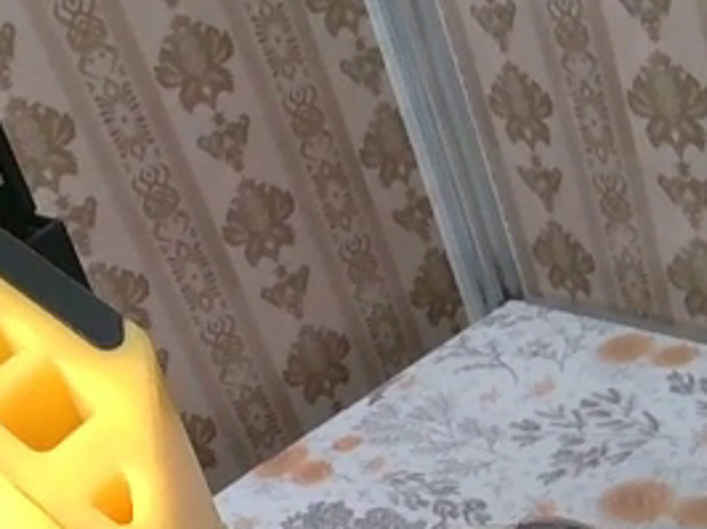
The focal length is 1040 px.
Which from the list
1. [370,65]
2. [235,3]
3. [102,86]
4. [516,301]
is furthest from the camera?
[516,301]

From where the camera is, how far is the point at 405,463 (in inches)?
29.33

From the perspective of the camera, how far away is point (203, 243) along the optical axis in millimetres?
830

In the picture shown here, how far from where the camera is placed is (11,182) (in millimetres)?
174

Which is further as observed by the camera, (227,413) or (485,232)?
(485,232)

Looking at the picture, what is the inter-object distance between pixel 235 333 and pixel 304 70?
218mm

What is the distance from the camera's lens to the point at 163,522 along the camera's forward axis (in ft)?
0.336

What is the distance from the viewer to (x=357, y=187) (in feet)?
2.958

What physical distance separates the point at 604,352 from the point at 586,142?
0.158 meters

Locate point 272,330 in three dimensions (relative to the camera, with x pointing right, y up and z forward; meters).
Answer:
(-0.069, -0.056, 0.874)

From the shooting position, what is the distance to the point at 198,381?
33.21 inches

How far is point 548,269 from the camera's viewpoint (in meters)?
0.934

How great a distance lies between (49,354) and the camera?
11.9cm

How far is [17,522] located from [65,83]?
2.279 ft

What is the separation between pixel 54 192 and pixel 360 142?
26.8 cm

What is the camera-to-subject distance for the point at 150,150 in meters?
0.796

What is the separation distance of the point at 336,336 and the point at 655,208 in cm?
27.4

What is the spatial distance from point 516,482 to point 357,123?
34.7 cm

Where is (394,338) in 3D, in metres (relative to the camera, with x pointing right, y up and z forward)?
(0.035, -0.068, 0.945)

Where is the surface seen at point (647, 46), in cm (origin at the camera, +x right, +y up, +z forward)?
(18.8, 13.9, 73.7)

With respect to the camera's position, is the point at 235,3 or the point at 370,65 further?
the point at 370,65

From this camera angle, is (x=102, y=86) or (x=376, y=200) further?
(x=376, y=200)

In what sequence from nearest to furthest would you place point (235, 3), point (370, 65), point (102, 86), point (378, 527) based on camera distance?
point (378, 527), point (102, 86), point (235, 3), point (370, 65)
